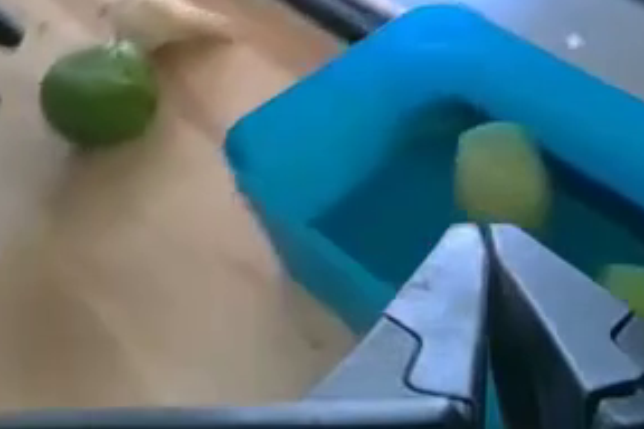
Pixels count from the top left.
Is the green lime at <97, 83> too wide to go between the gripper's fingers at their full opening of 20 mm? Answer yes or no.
Yes
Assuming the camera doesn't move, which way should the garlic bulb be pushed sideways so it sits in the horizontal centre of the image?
Right
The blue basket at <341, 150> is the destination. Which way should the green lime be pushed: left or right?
Right
